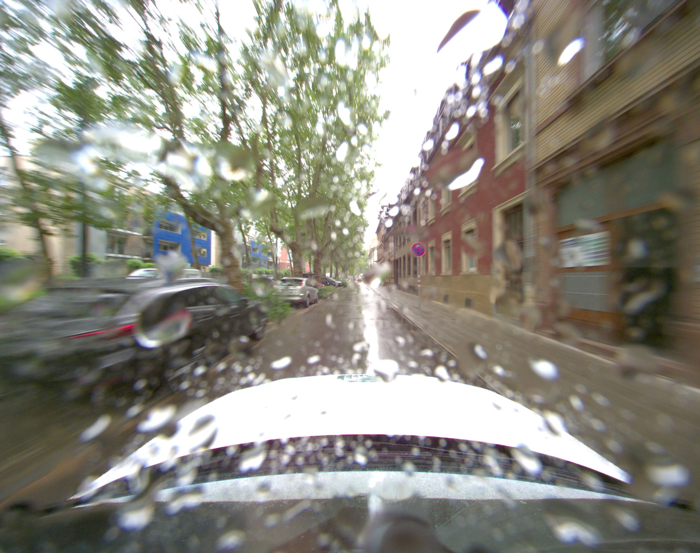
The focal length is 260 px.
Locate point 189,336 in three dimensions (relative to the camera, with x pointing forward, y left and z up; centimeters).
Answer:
(358, 226, -83)

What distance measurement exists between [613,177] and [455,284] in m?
7.48

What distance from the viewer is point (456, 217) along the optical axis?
1167 cm

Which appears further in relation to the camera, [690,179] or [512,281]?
[512,281]

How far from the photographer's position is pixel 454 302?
38.7 feet

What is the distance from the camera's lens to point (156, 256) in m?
33.6

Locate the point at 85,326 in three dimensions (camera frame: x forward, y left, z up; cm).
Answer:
(280, 288, -54)

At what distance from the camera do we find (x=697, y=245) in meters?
3.29

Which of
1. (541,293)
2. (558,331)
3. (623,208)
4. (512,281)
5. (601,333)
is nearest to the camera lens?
(623,208)

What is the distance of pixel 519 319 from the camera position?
22.7 feet

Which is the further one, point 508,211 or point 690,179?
point 508,211

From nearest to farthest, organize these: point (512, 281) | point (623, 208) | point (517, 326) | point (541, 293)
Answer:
point (623, 208) < point (541, 293) < point (517, 326) < point (512, 281)

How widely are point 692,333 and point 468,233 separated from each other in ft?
25.6

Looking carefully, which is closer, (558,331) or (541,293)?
(558,331)

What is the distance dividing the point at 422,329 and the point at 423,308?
160 inches

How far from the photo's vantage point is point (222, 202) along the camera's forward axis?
760 cm

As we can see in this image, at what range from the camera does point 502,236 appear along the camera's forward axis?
8142 mm

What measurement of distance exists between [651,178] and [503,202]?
154 inches

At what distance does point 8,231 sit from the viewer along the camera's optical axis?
24.6m

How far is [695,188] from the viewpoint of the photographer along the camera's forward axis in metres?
3.31

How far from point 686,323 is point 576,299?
2.04m

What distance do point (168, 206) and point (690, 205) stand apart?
1123 cm

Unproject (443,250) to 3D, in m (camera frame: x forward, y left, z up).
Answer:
(13.52, -4.54, 1.27)
